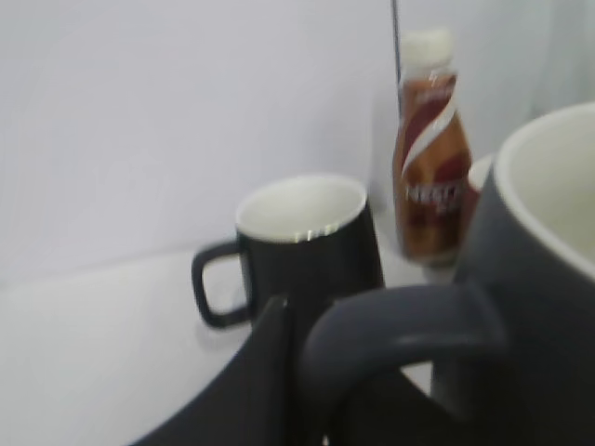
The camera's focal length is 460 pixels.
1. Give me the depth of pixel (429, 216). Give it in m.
It's 0.323 m away.
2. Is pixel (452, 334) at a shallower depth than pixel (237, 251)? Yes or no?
Yes
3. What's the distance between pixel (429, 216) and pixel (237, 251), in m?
0.142 m
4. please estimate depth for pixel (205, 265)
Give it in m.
Maybe 0.264 m.
